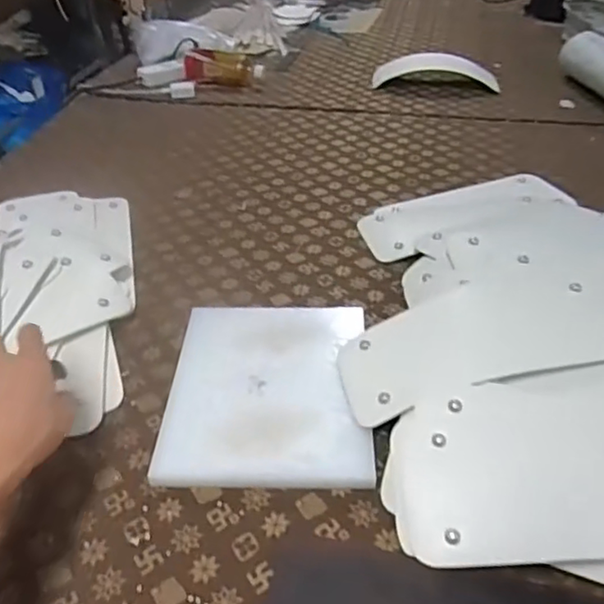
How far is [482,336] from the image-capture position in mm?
600

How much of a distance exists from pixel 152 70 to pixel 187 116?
0.272 meters

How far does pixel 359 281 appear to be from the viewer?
773mm

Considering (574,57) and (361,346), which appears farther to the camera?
(574,57)

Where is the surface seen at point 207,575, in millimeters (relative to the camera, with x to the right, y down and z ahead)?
(-75, 216, 483)

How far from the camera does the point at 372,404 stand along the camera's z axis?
575 mm

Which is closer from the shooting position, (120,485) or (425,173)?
(120,485)

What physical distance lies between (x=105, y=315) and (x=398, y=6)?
147.5 centimetres

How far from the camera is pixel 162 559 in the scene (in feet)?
1.619

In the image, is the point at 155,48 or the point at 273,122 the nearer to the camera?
the point at 273,122

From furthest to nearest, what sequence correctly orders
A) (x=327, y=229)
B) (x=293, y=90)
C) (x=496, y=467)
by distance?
(x=293, y=90) > (x=327, y=229) > (x=496, y=467)

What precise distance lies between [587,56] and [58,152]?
3.386ft

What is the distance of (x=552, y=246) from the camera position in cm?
71.5

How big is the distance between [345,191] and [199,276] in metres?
0.290

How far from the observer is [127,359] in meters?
0.669

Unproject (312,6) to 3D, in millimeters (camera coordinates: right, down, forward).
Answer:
(30, -875, 1813)

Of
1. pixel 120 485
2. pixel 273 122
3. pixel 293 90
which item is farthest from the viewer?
pixel 293 90

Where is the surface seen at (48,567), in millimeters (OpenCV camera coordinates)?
(-203, 212, 490)

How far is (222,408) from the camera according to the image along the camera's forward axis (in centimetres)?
60.0

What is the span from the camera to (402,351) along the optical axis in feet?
2.006

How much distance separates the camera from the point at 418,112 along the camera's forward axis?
119.7 centimetres

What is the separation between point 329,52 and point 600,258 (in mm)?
1010

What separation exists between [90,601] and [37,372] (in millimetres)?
184
